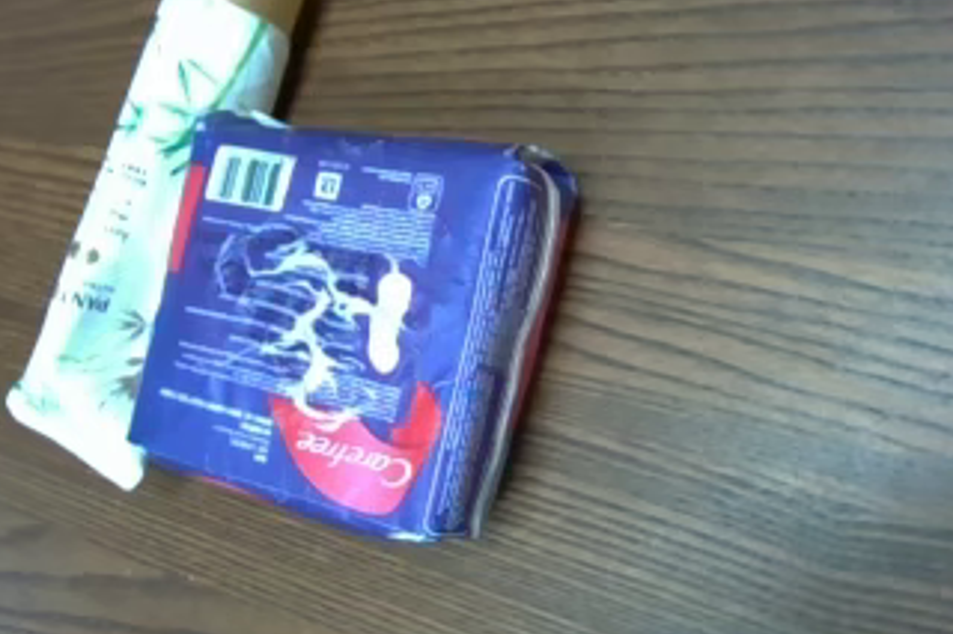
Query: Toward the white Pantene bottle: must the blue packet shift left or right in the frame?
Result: Left.
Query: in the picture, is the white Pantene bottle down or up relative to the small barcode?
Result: Up.
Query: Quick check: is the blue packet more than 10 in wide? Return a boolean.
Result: False
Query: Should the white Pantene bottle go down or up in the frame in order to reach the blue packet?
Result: Down.
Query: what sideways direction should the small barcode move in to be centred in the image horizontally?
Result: Right.
